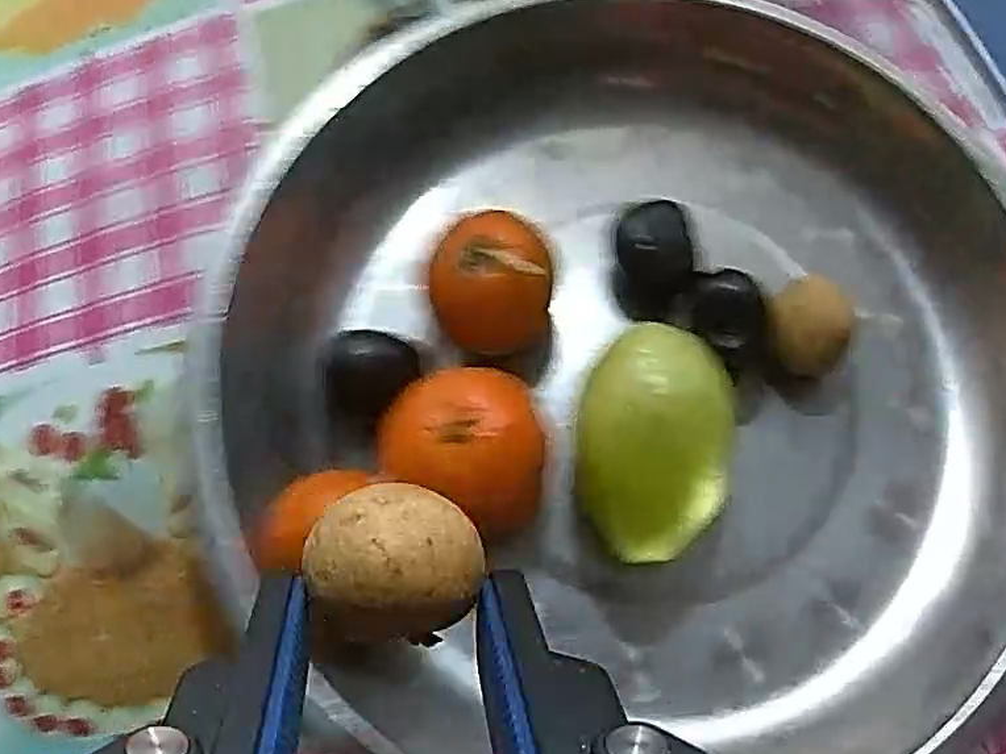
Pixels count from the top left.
If the wrist camera were aimed at the green fruit at (655,442), which way should it pan to aim at the small round brown fruit at (395,561), right or left?
Answer: left
A helper must lay a rope straight from the camera to one object. Which requires the shortest rope, the green fruit at (655,442) or the small round brown fruit at (395,561)?
Answer: the small round brown fruit
Suppose the robot spins its wrist half a turn around the camera's viewing axis. Would the green fruit at (655,442) then appear right or left of the small round brown fruit at (395,561)?
Answer: left
